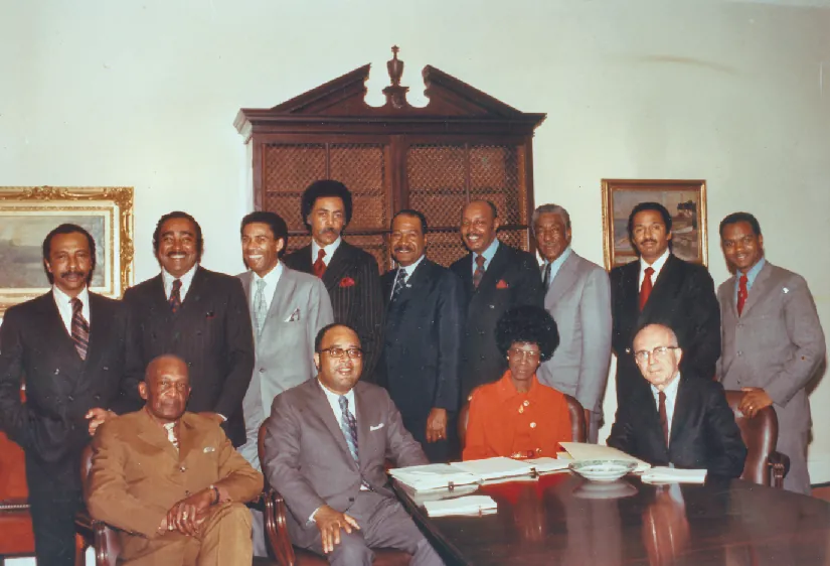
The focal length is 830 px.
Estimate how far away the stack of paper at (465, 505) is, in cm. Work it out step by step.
Edge pixels: (423, 506), (497, 504)
Actual span: about 20.8 cm
Span in the image = sqrt((497 - 423)^2 + (506 - 504)^2) = 74 px
Distance = focal length * actual span / span in the image = 830 * 20.8 / 74 = 233.3 cm
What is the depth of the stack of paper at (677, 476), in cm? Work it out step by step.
Edge pixels: (640, 475), (706, 475)
Actual span: about 21.0 cm
Span in the image = 706 - 640 = 66 px
Distance = focal length * actual span / span in the image = 830 * 21.0 / 66 = 264.1 cm
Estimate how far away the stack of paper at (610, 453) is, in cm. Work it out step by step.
Edge pixels: (563, 449), (650, 464)
Actual span: about 30.6 cm
Span in the image = sqrt((650 - 563)^2 + (464 - 449)^2) = 88 px
Distance = focal length * actual span / span in the image = 830 * 30.6 / 88 = 288.6 cm
